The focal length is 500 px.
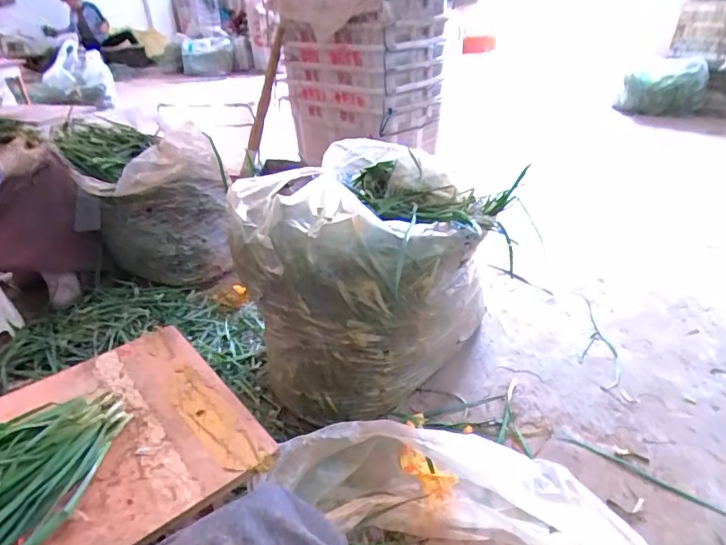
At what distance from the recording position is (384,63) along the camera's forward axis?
1647 mm

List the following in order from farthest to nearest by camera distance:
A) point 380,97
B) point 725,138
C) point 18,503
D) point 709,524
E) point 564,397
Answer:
point 725,138 → point 380,97 → point 564,397 → point 709,524 → point 18,503

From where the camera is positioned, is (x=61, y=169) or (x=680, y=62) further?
(x=680, y=62)

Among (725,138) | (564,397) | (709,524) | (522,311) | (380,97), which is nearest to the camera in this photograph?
(709,524)

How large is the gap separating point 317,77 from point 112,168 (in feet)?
2.838

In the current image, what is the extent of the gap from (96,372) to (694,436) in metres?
1.007

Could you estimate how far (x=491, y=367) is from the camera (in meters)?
1.079

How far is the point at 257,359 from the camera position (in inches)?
43.96

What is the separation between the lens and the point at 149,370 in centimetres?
73.8

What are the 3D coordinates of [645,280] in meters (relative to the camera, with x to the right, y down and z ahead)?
(0.711, 0.020, 1.256)

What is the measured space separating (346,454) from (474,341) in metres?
0.520

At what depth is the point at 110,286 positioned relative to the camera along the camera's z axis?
1.364 metres

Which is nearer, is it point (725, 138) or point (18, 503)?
point (18, 503)

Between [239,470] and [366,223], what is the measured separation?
412 millimetres

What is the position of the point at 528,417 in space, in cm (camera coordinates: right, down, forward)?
(31.7, 27.7, 95.6)

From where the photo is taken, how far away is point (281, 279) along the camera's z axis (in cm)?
84.3

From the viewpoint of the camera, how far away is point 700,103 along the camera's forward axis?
7.525ft

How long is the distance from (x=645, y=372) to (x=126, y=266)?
129.9 cm

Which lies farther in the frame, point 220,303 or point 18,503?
point 220,303

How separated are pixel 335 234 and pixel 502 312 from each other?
1.939 ft

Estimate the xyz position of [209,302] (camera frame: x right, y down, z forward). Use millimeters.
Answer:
(-415, 80, 1348)

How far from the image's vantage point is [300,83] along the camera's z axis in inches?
77.35

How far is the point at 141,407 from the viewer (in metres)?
0.668
